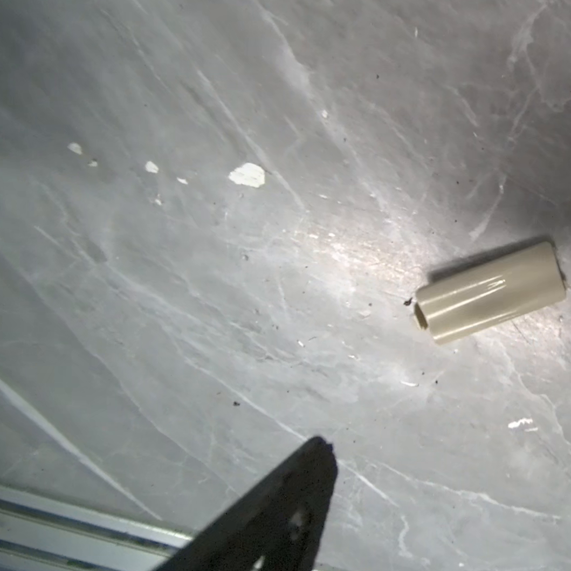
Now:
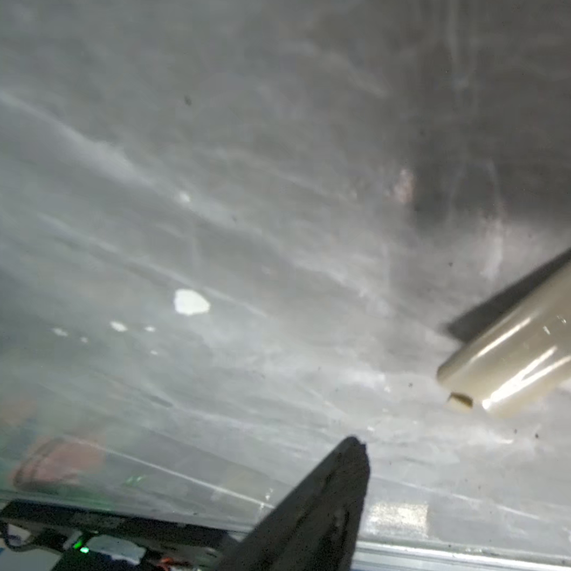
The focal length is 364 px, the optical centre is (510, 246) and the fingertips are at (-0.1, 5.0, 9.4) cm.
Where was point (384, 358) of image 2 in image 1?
[366, 274]
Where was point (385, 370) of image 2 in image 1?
[358, 285]
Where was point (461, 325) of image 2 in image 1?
[438, 266]
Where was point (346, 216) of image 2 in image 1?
[416, 169]
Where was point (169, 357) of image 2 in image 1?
[169, 210]
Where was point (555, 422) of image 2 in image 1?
[455, 371]
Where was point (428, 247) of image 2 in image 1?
[448, 206]
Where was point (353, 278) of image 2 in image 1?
[391, 207]
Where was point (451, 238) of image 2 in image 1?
[464, 206]
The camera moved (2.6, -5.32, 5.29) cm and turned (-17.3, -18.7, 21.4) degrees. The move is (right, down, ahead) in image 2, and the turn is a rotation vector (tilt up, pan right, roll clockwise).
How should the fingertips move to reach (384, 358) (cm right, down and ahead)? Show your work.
Same point in image 1: (366, 274)
Lens distortion: small
With the camera's turn undone = (366, 274) rotated by (17.3, 18.7, -21.4) degrees = (488, 193)
Parallax in y = 193 - 358 = -165 px
Pixels from centre = 193 - 246 = -53 px
Depth = (focal length * move down - pixels from centre * move ahead) / parallax = (364 * (-5.32) - (-53) * 5.29) / (-165) = (-1936.48 - (-280.37)) / (-165) = -1656.11 / (-165) = 10.0 cm
Right of the camera ≈ -3.5 cm
Down from the camera ≈ 2.9 cm
From the fingertips = (right, down, depth) - fingertips = (-3.5, 2.9, 10.0) - (-0.1, 5.0, 9.4) = (-3.4, -2.1, 0.6) cm
If I closed now, would that point be between the fingertips? no
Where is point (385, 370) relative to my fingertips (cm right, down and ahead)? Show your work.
Same point in image 1: (358, 285)
Lens distortion: small
With the camera's turn undone = (358, 285) rotated by (17.3, 18.7, -21.4) degrees = (486, 205)
Parallax in y = 205 - 370 = -165 px
Pixels from centre = 205 - 246 = -41 px
Depth = (focal length * move down - pixels from centre * move ahead) / parallax = (364 * (-5.32) - (-41) * 5.29) / (-165) = (-1936.48 - (-216.89)) / (-165) = -1719.59 / (-165) = 10.4 cm
Right of the camera ≈ -3.6 cm
Down from the camera ≈ 3.3 cm
From the fingertips = (right, down, depth) - fingertips = (-3.6, 3.3, 10.4) - (-0.1, 5.0, 9.4) = (-3.5, -1.7, 1.0) cm
If I closed now, would that point be between the fingertips? no
